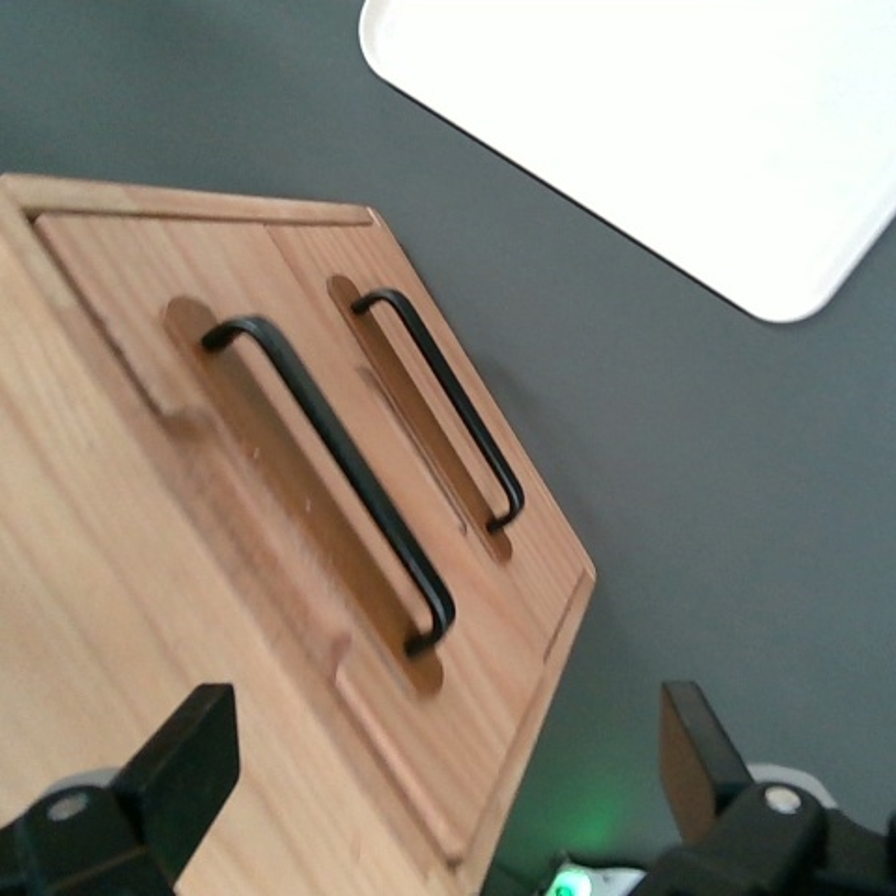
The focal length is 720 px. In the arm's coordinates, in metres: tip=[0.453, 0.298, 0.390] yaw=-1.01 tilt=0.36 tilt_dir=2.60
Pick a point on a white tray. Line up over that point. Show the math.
White tray: at (721, 133)
Spot straight below the gripper: (652, 366)
Error right in the picture: about 0.040 m
Error up in the picture: about 0.156 m
Picture right, in the arm's axes = (cos(yaw), sin(yaw)) = (cos(-1.01), sin(-1.01)) = (0.532, -0.847)
Picture up, in the arm's axes = (-sin(yaw), cos(yaw)) = (0.847, 0.532)
Move = error right * picture right + error up * picture up = 0.040 * (0.532, -0.847) + 0.156 * (0.847, 0.532) = (0.153, 0.049) m
Target = tip + move = (0.453, 0.298) + (0.153, 0.049) = (0.606, 0.347) m
Length of the move = sqrt(0.153^2 + 0.049^2) = 0.161 m
Already lined up (within 0.02 m)? 0.161 >= 0.02, so no
